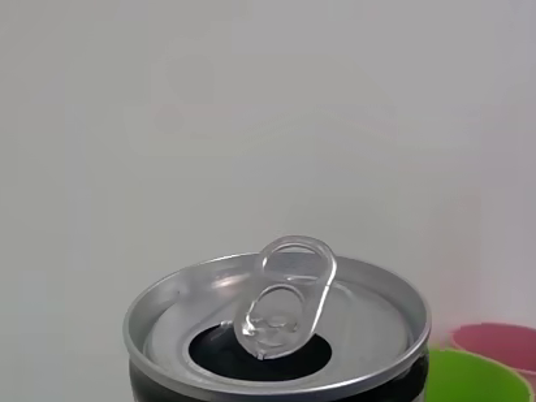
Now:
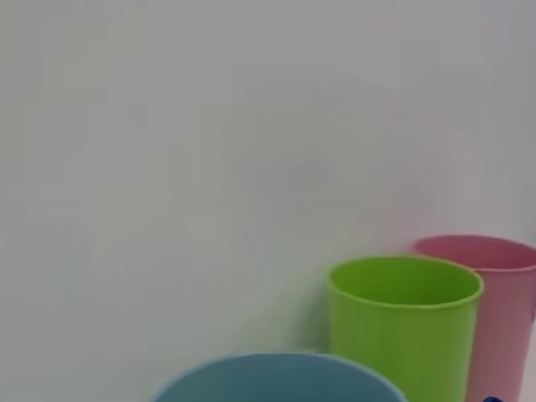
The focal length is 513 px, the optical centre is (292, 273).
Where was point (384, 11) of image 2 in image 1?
[438, 95]
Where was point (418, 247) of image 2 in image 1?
[458, 338]
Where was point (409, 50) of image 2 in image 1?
[461, 134]
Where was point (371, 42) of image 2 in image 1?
[423, 125]
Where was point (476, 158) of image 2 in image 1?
[521, 243]
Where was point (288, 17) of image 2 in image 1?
[341, 99]
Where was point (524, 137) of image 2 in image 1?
out of view
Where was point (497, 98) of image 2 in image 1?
out of view
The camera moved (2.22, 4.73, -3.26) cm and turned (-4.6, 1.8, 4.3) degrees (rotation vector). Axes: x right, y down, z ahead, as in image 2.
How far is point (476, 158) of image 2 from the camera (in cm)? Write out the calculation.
Match in image 1: (521, 243)
Lens distortion: small
Corrected for the turn = (521, 243) rotated by (4.6, -1.8, -4.3) degrees = (500, 186)
Shift in y = 186 - 158 = 28 px
Pixels from centre = 186 - 273 = -87 px
Depth = (focal length * move down - pixels from centre * move ahead) / shift = (513 * 4.73 - (-87) * (-3.26)) / 28 = (2426.49 - 283.62) / 28 = 2142.87 / 28 = 76.5 cm
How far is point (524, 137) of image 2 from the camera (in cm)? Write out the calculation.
Match in image 1: out of view, so can't triangulate
Depth by eye ~ 83.5 cm
